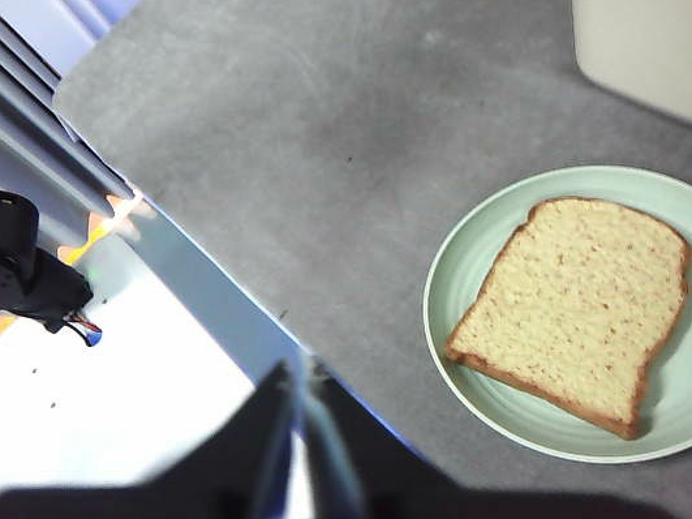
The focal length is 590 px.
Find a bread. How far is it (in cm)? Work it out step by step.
Pixel: (581, 297)
Endpoints: (539, 395), (625, 206)
Apparent size = sqrt((625 - 539)^2 + (395 - 206)^2) = 208 px
Actual size ≈ 13.8 cm
Depth = focal length * actual size / apparent size = 590 * 13.8 / 208 = 39.1 cm
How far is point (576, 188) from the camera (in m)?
0.404
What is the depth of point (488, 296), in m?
0.387
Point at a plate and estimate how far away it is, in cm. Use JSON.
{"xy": [674, 408], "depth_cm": 33.8}
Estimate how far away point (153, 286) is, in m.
0.635
